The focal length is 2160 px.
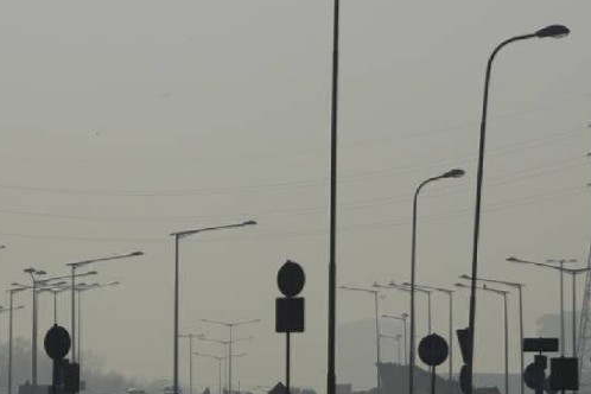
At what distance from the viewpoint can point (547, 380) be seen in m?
52.2

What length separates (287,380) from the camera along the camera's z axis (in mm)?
36012

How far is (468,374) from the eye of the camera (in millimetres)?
52558

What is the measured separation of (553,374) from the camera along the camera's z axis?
149 ft

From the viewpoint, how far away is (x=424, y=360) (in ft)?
162

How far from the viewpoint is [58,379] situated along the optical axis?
40688 millimetres

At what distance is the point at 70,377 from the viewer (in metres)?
42.6

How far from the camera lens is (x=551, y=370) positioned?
150 feet

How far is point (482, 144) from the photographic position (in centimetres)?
5110
